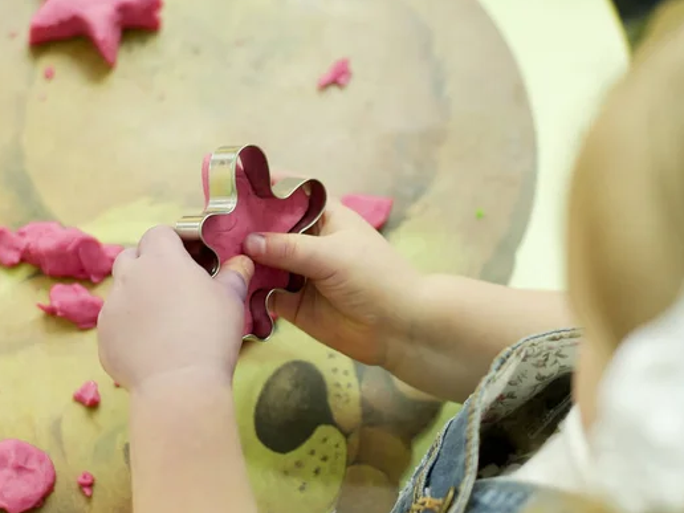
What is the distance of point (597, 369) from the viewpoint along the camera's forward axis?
0.83 feet

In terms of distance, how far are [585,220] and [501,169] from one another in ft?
1.33

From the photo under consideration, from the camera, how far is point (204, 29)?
65 centimetres

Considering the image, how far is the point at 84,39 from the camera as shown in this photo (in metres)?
0.63

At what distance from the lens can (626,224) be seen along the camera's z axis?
0.20 metres

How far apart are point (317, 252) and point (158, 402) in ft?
0.47

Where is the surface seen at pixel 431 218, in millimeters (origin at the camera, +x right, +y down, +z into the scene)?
(72, -31, 594)

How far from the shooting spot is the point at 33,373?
1.66ft

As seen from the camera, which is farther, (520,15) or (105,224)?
(520,15)

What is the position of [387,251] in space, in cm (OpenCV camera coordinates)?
(3, 0, 51)

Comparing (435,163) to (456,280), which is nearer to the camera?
(456,280)

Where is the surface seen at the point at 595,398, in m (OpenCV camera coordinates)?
(0.09, 0.05, 0.26)

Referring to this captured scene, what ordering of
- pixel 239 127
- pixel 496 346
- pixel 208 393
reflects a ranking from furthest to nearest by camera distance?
pixel 239 127, pixel 496 346, pixel 208 393

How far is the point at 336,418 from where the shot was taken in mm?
525

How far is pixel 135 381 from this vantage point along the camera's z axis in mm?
385

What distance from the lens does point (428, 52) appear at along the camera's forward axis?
2.17 ft

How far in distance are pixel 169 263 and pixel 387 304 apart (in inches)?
6.7

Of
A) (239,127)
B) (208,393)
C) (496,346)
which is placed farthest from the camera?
(239,127)

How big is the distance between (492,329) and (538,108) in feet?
0.83

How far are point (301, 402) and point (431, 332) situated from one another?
11 centimetres

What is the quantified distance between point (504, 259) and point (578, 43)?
0.80 feet

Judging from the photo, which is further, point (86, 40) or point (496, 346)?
point (86, 40)

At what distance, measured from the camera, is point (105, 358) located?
40cm
